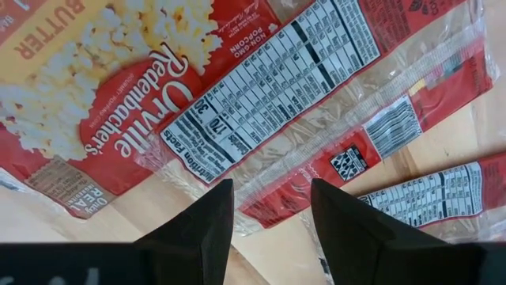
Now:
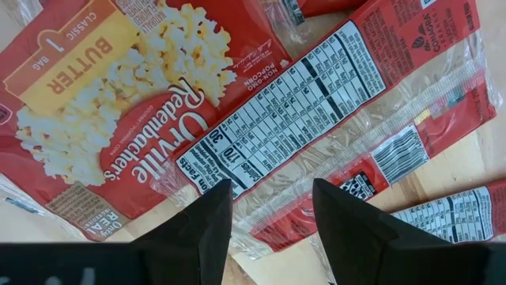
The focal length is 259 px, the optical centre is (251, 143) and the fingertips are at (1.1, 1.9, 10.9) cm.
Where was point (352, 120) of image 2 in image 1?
[344, 90]
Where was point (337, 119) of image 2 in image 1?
[328, 88]
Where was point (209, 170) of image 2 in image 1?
[195, 143]
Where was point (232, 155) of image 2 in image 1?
[218, 126]
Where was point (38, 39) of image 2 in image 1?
out of view
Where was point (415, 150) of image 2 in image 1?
[408, 123]
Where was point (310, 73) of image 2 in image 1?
[300, 37]
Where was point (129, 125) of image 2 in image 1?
[108, 95]
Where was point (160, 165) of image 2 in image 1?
[144, 139]
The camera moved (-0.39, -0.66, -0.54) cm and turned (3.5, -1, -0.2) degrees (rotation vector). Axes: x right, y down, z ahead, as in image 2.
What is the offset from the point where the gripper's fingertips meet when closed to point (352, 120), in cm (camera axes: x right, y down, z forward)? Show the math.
Match in image 1: (344, 90)
Lens distortion: small
Without the rotation = (344, 90) rotated by (-3.5, 1, 0.2) degrees = (348, 106)
Shift in y = 106 - 120 = -14 px
Pixels from centre = 106 - 143 = -37 px
Depth = (focal length × move down - pixels from centre × move ahead) / shift = (259 × (-0.66) - (-37) × (-0.54)) / (-14) = (-170.94 - 19.98) / (-14) = -190.92 / (-14) = 13.6 cm
Right of the camera = (x - centre x) × depth / focal length = (352 - 251) × 13.6 / 259 = 5.3 cm
Down from the camera = (y - centre y) × depth / focal length = (120 - 143) × 13.6 / 259 = -1.2 cm
From the fingertips = (right, down, depth) - fingertips = (5.3, -1.2, 13.6) - (1.1, 1.9, 10.9) = (4.2, -3.1, 2.7) cm
Between the fingers? no
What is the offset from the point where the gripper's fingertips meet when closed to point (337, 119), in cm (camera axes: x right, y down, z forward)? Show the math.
Match in image 1: (328, 88)
Lens distortion: small
Without the rotation = (328, 88) rotated by (-3.5, 1, 0.2) degrees = (332, 104)
Shift in y = 104 - 119 = -15 px
Pixels from centre = 104 - 143 = -39 px
Depth = (focal length × move down - pixels from centre × move ahead) / shift = (259 × (-0.66) - (-39) × (-0.54)) / (-15) = (-170.94 - 21.06) / (-15) = -192 / (-15) = 12.8 cm
Right of the camera = (x - centre x) × depth / focal length = (337 - 251) × 12.8 / 259 = 4.3 cm
Down from the camera = (y - centre y) × depth / focal length = (119 - 143) × 12.8 / 259 = -1.2 cm
From the fingertips = (right, down, depth) - fingertips = (4.3, -1.2, 12.8) - (1.1, 1.9, 10.9) = (3.2, -3.1, 1.9) cm
Between the fingers? no
